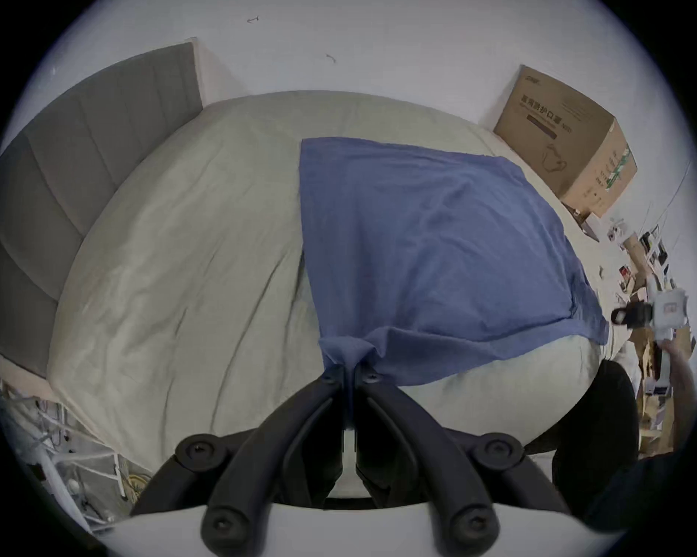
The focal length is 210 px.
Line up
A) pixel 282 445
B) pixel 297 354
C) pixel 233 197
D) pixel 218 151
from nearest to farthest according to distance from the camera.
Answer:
pixel 282 445
pixel 297 354
pixel 233 197
pixel 218 151

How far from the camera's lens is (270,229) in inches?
9.55

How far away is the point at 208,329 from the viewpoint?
0.173m

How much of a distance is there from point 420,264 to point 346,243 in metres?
0.091

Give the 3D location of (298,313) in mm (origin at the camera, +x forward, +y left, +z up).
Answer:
(194, 48, -33)

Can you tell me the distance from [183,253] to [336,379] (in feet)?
0.814

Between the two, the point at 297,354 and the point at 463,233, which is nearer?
the point at 297,354

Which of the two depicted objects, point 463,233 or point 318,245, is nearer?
point 318,245

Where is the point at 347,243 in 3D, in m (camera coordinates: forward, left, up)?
(0.241, 0.002, 0.040)

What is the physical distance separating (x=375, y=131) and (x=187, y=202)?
44.2 centimetres

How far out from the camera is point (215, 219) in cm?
24.2

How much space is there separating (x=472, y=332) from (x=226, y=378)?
9.75 inches

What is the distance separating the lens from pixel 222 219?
0.800 ft

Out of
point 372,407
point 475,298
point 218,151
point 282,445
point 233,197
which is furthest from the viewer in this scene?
point 218,151

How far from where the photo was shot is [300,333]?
0.185m

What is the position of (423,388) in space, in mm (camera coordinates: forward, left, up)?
(168, -68, -100)

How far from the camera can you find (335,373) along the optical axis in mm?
97

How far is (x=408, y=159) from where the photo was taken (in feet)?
1.229

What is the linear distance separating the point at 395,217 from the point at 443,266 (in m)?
0.094

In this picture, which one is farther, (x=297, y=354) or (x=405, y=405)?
(x=297, y=354)

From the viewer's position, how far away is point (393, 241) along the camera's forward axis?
0.830 ft

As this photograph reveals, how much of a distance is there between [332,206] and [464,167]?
336 millimetres

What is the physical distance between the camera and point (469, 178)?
359 millimetres
